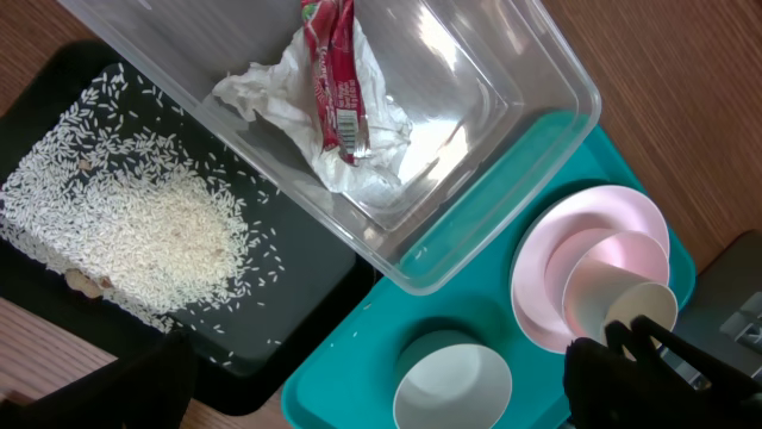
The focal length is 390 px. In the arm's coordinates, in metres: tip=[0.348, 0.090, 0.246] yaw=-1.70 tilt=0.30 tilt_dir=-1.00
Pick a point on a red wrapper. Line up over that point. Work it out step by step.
Red wrapper: pixel (335, 47)
Going straight down, the gripper lands at: (316, 187)
Error right in the picture ≈ 0.015 m
Error up in the picture ≈ 0.101 m
Picture right, in the arm's axes = (cos(yaw), sin(yaw)) = (cos(-1.70), sin(-1.70)) = (-0.129, -0.992)
Picture up, in the arm's axes = (-sin(yaw), cos(yaw)) = (0.992, -0.129)
Move = error right × picture right + error up × picture up = 0.015 × (-0.129, -0.992) + 0.101 × (0.992, -0.129) = (0.098, -0.028) m
Target = tip + move = (0.348, 0.090) + (0.098, -0.028) = (0.446, 0.062) m
Distance to move = √(0.098² + (-0.028)²) = 0.102 m
Lined up before moving (within 0.02 m)? 0.102 ≥ 0.02, so no
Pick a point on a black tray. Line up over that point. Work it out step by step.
Black tray: pixel (233, 387)
Going straight down, the gripper lands at: (316, 187)
Error right in the picture ≈ -0.080 m
Error up in the picture ≈ -0.192 m
Picture right, in the arm's axes = (cos(yaw), sin(yaw)) = (cos(-1.70), sin(-1.70)) = (-0.129, -0.992)
Picture up, in the arm's axes = (-sin(yaw), cos(yaw)) = (0.992, -0.129)
Move = error right × picture right + error up × picture up = -0.080 × (-0.129, -0.992) + (-0.192) × (0.992, -0.129) = (-0.180, 0.104) m
Target = tip + move = (0.348, 0.090) + (-0.180, 0.104) = (0.168, 0.194) m
Distance to move = √((-0.180)² + 0.104²) = 0.208 m
Lined up before moving (within 0.02 m)? 0.208 ≥ 0.02, so no
